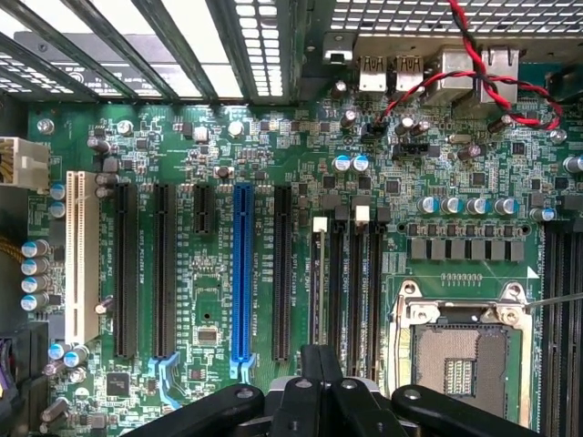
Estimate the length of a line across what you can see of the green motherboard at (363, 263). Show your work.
Real span ≈ 23.9 cm
Edges: (94, 268), (542, 260)
Span in the image = √((542 - 94)² + (268 - 260)²) = 448 px
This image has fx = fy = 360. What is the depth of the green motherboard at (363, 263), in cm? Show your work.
Distance = focal length · real span / span in the image = 360 · 23.9 / 448 = 19.2 cm
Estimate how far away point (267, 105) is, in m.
0.191
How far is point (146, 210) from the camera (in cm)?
19.0
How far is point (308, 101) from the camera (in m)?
0.191
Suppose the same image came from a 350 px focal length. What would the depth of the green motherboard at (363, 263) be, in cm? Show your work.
Distance = focal length · real span / span in the image = 350 · 23.9 / 448 = 18.7 cm
